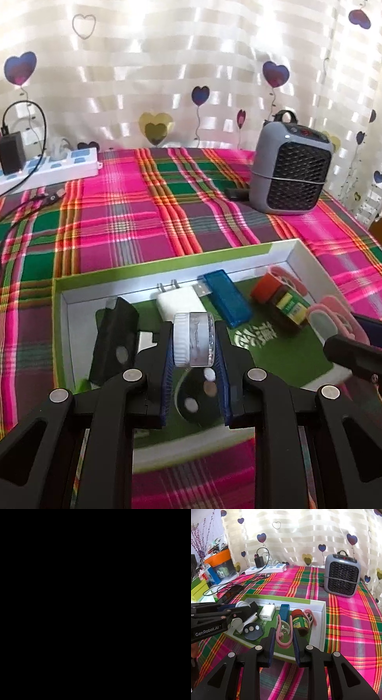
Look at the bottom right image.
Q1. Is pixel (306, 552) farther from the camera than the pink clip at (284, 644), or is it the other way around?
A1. pixel (306, 552)

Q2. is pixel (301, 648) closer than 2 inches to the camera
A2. no

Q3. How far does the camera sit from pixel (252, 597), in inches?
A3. 10.6 inches

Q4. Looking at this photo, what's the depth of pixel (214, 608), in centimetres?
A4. 12.7 centimetres

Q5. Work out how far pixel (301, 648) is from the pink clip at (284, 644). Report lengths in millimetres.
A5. 31 millimetres

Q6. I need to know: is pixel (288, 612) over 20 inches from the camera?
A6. no

